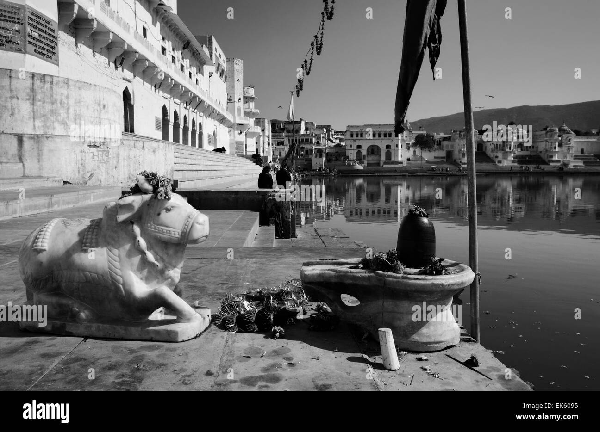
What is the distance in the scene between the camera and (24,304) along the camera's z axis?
3.05 meters

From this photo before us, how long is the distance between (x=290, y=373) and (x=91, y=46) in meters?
21.3

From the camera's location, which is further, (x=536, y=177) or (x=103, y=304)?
(x=536, y=177)

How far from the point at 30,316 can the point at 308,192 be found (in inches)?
1211

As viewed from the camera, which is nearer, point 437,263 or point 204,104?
point 437,263

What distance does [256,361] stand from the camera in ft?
8.67

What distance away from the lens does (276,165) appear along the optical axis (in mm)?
42624

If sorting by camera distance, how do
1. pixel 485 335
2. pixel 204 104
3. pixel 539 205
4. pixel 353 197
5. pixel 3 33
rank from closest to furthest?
1. pixel 485 335
2. pixel 3 33
3. pixel 539 205
4. pixel 353 197
5. pixel 204 104

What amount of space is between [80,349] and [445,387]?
2.31 meters

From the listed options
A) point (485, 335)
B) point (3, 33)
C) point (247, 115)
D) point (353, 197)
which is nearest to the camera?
point (485, 335)

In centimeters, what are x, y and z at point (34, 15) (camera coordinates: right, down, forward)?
(-836, -632, 1307)

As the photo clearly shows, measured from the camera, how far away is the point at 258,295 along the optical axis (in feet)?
12.1

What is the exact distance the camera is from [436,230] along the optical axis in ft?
50.7

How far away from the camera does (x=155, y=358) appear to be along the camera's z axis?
2626mm

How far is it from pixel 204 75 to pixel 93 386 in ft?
157

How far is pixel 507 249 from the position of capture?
1139 cm

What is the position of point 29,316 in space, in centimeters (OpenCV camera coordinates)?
(-194, 72, 298)

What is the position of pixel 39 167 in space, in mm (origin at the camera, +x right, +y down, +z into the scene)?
(-7262, -1362, 11608)

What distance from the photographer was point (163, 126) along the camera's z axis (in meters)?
32.1

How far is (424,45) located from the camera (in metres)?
3.52

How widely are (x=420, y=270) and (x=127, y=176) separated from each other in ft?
40.5

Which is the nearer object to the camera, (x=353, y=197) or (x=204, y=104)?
(x=353, y=197)

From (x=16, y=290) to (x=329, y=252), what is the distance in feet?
13.0
